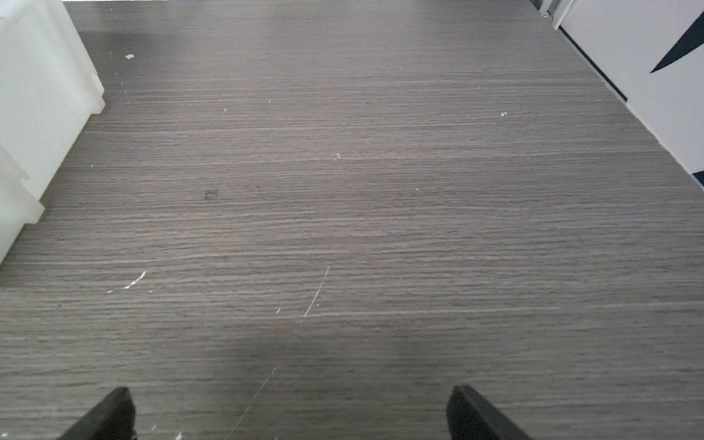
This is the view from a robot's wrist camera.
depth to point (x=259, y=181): 19.6 cm
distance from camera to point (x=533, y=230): 20.6 cm
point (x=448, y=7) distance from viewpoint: 36.9 cm
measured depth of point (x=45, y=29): 15.2 cm
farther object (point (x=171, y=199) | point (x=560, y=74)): Point (x=560, y=74)
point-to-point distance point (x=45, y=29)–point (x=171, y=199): 11.0 cm
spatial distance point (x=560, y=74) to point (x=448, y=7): 13.3 cm
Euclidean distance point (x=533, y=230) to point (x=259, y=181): 16.2 cm
